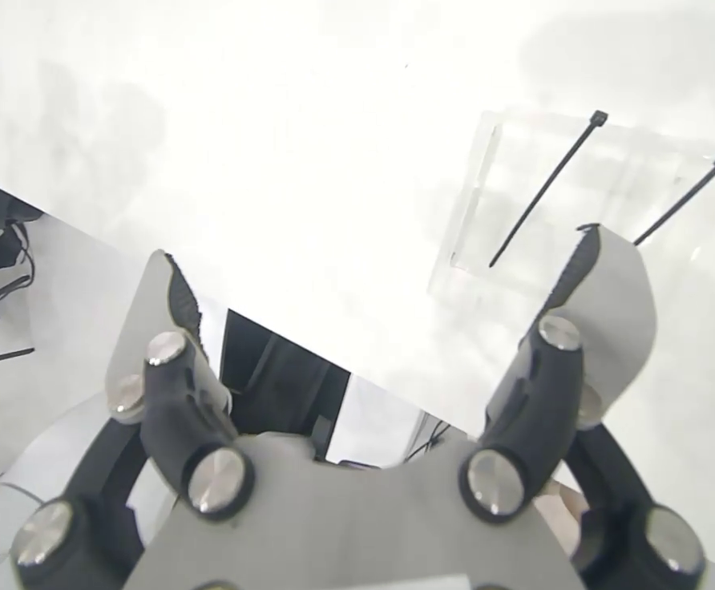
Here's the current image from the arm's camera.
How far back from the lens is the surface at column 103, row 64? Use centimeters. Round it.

29 cm.

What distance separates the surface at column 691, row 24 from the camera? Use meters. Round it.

0.12 m.

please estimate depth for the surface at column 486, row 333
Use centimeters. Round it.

22 cm.

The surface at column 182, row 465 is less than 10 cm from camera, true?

Yes.

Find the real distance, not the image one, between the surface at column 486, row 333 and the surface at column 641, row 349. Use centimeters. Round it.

15 cm.

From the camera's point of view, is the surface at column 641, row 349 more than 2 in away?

Yes.

